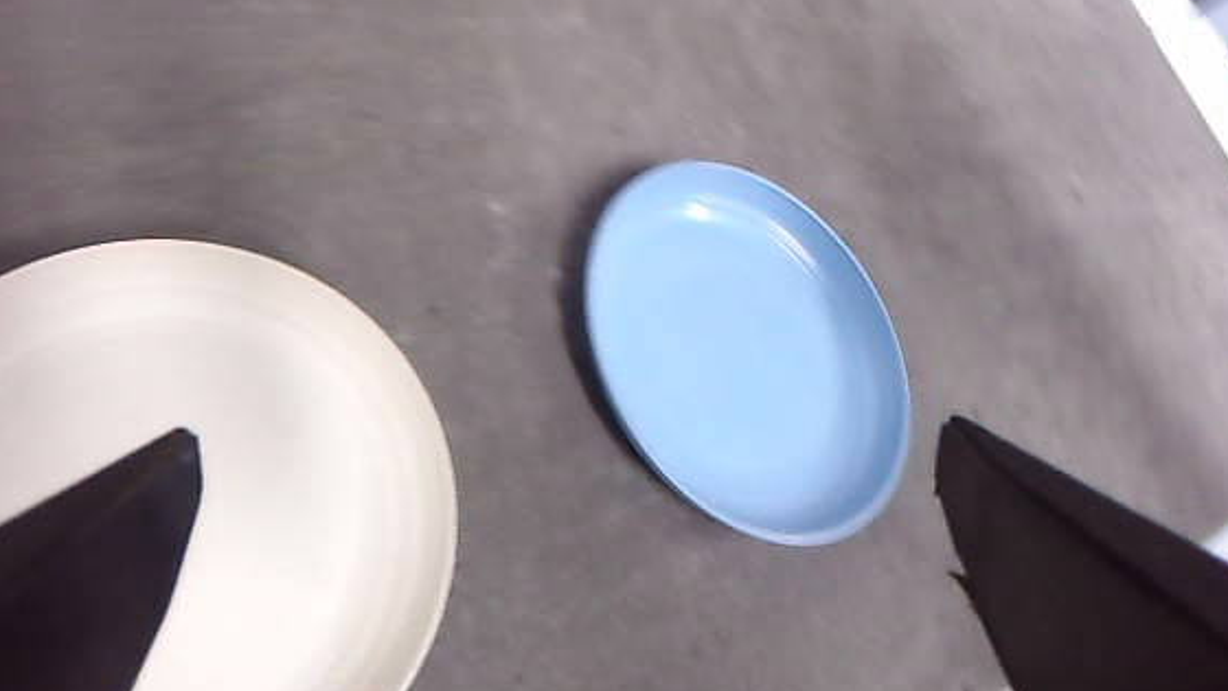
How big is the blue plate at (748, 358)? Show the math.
Actual size ≈ 20.3 cm
Edges: (655, 169), (839, 538)
Size in the image = √((839 - 655)² + (538 - 169)²) = 412 px
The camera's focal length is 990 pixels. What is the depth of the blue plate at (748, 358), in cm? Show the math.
Depth = focal length · actual size / size in the image = 990 · 20.3 / 412 = 48.8 cm
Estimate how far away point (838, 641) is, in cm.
47.9
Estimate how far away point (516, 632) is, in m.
0.40
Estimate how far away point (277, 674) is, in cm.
35.5
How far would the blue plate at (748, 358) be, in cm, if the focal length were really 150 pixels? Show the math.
Depth = focal length · actual size / size in the image = 150 · 20.3 / 412 = 7.4 cm
